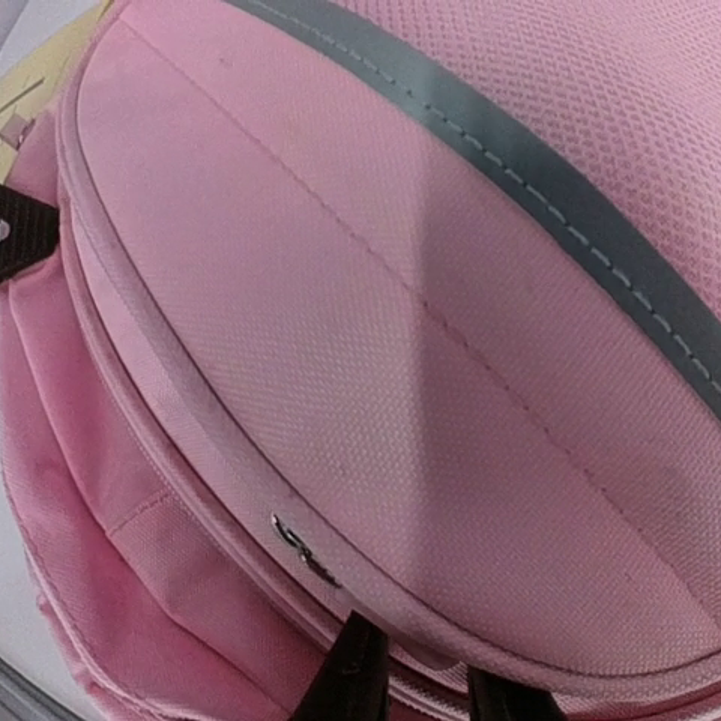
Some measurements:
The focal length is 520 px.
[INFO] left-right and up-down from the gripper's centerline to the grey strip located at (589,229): 24 millimetres right and 71 millimetres up
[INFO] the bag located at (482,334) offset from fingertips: 6 millimetres right, 54 millimetres up and 16 millimetres forward
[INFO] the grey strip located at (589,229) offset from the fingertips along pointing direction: 24 millimetres
